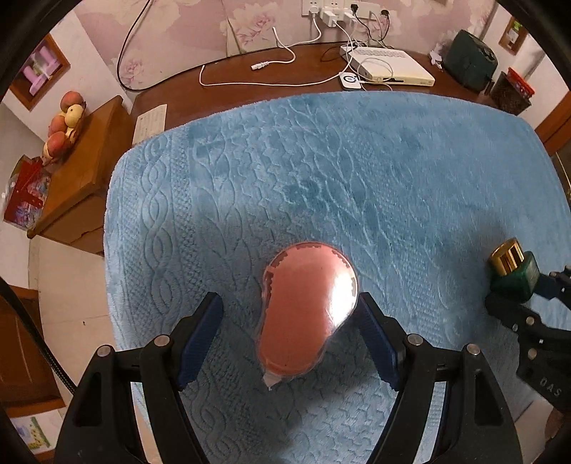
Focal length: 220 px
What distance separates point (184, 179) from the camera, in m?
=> 0.135
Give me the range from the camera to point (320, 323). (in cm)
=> 9.9
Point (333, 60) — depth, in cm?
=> 58.4
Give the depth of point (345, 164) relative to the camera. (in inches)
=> 5.3
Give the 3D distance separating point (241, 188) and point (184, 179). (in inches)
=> 1.7
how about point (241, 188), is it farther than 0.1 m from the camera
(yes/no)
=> Yes.
